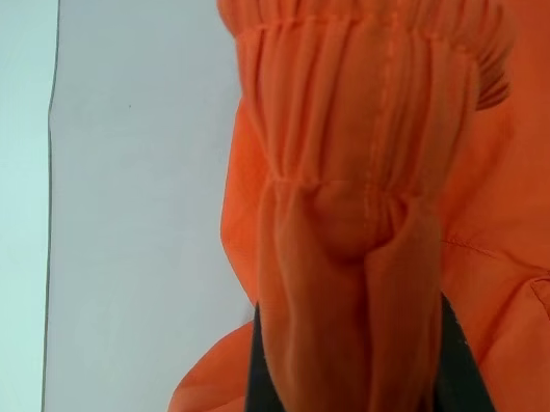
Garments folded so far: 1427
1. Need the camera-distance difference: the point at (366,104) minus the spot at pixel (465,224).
around -3.6 in
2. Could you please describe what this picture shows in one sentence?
A close-up view shows bright orange fabric with gathered, stitched folds being held up by dark gripper fingers above a plain pale grey surface.
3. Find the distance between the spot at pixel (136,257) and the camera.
around 10.1 in
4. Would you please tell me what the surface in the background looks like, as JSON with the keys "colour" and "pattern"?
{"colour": "pale grey", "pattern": "plain"}
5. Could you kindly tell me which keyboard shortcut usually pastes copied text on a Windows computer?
Ctrl + V
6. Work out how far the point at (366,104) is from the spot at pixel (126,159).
around 10.1 in
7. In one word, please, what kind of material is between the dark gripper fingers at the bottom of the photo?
Fabric
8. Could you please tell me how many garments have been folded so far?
1427 garments
